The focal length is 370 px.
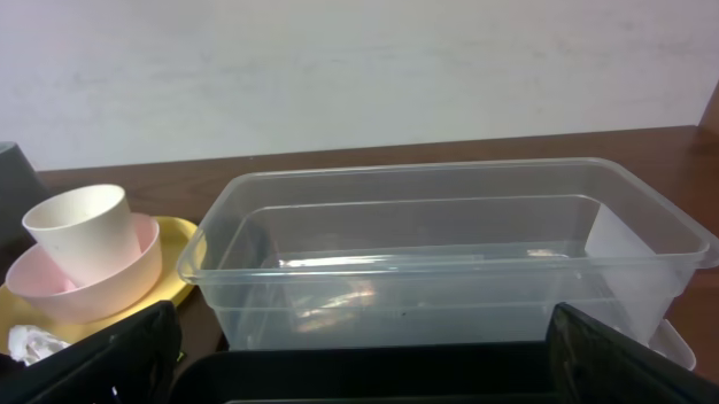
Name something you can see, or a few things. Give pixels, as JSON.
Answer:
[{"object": "pale pink bowl", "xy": [87, 280]}, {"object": "cream cup", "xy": [78, 218]}]

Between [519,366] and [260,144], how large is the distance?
520 millimetres

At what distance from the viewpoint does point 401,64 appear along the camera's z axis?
0.572 meters

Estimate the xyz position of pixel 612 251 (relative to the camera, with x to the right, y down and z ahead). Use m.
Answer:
(0.198, 0.039, 0.290)

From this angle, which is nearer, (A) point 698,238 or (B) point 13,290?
(A) point 698,238

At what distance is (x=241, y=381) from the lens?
0.241 m

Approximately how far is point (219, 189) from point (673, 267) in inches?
19.58

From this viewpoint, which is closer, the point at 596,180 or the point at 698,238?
the point at 698,238

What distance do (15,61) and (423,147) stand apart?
632 millimetres

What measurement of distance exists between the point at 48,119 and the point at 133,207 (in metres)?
0.255

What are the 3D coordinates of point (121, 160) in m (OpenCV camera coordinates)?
(-0.409, -0.072, 0.633)

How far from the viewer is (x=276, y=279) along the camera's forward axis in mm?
215

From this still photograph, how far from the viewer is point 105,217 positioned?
0.310 metres

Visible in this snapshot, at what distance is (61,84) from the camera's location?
0.564m

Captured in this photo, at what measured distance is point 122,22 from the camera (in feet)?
1.721

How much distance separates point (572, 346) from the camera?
0.082 m

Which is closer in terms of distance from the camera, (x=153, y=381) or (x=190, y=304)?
(x=153, y=381)

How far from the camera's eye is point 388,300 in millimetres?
228
